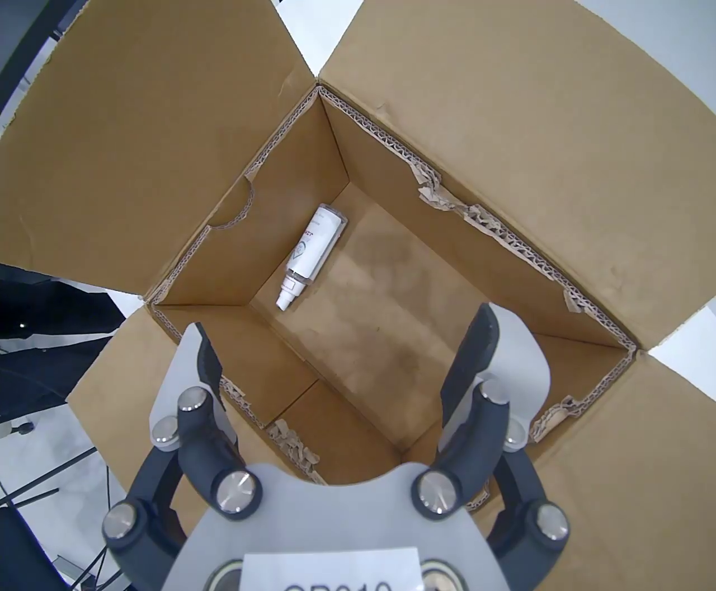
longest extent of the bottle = 6 inches
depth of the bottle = 13 inches
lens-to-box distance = 7 inches
